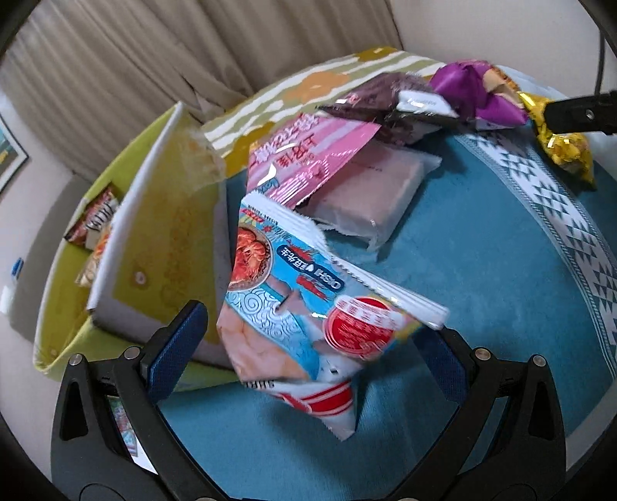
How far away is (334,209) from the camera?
0.500ft

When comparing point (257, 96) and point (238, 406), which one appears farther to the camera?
point (257, 96)

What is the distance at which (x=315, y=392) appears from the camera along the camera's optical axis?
3.40 inches

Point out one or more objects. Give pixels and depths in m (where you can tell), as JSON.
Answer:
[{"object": "green box", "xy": [161, 231], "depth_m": 0.117}, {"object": "pale mauve pack", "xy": [366, 193], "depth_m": 0.149}, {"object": "purple bag", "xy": [474, 93], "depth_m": 0.139}, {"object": "brown bag", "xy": [386, 100], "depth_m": 0.147}, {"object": "pink bag", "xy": [309, 162], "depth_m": 0.151}, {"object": "gold bag", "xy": [567, 150]}]

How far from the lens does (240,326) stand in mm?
92

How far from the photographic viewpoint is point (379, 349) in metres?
0.07

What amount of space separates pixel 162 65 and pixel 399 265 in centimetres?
126.5

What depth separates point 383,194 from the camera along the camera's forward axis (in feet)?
0.48

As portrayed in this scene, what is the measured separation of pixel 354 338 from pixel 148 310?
91mm

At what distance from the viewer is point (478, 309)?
4.36 inches

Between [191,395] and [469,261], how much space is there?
23.3cm

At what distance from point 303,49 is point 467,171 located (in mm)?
1153

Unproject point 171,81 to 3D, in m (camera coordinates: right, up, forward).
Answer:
(-0.659, 0.746, 0.806)

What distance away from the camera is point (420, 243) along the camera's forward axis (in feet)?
0.49

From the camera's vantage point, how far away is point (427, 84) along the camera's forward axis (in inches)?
5.58

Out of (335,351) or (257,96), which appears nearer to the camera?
(335,351)

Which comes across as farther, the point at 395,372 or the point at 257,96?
the point at 257,96

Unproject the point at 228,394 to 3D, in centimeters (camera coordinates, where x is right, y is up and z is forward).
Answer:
(-5.9, -11.5, 13.9)
